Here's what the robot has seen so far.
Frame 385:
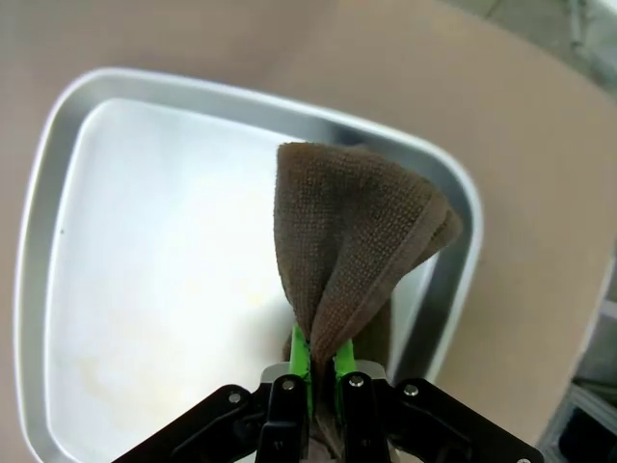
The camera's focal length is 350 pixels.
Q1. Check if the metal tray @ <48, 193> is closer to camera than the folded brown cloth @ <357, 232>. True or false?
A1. False

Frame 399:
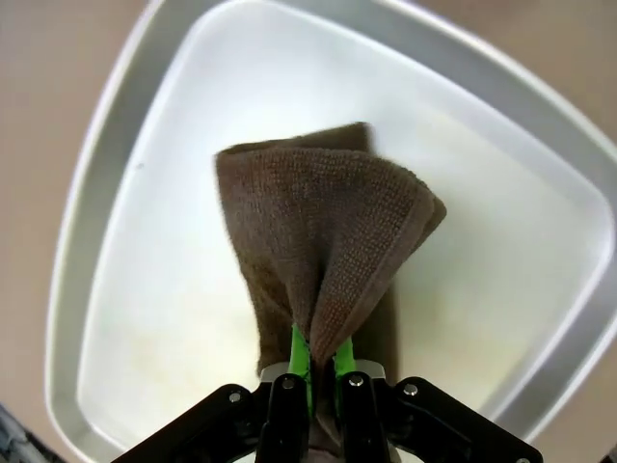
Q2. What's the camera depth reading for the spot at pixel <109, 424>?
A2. 0.220 metres

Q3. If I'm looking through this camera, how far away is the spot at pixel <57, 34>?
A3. 0.169 metres

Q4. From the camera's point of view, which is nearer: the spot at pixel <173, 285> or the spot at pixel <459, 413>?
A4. The spot at pixel <459, 413>

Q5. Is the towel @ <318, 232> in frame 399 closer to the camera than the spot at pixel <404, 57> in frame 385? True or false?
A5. True

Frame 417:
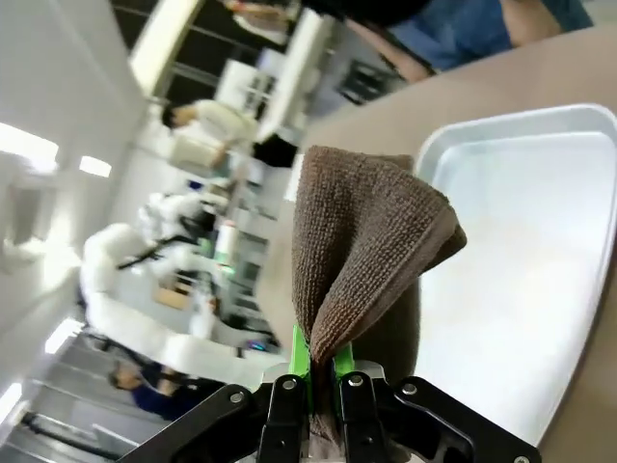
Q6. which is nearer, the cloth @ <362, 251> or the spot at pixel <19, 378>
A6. The cloth @ <362, 251>

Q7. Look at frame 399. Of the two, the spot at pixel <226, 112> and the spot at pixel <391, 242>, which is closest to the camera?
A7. The spot at pixel <391, 242>

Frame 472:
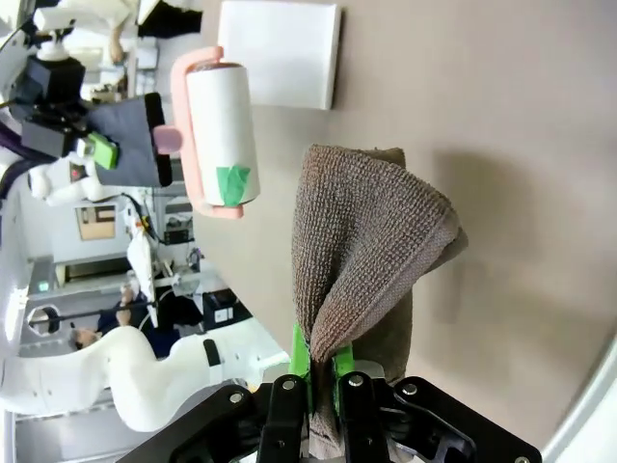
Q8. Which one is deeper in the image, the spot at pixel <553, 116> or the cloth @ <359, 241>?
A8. The spot at pixel <553, 116>

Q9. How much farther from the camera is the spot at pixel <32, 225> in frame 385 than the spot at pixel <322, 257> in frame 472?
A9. 0.077 metres

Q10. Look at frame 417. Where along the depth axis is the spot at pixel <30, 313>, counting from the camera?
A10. 2.870 metres

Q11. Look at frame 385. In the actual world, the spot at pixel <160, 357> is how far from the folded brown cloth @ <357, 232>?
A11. 0.183 metres

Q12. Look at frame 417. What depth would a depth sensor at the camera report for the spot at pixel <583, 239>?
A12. 0.235 metres

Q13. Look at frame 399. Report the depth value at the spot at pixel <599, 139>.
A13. 0.118 metres

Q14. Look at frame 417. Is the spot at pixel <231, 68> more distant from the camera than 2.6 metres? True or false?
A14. True

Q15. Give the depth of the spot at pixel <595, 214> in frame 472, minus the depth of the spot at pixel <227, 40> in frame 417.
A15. -5.260 metres

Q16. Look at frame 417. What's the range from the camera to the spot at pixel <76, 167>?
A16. 3.315 metres

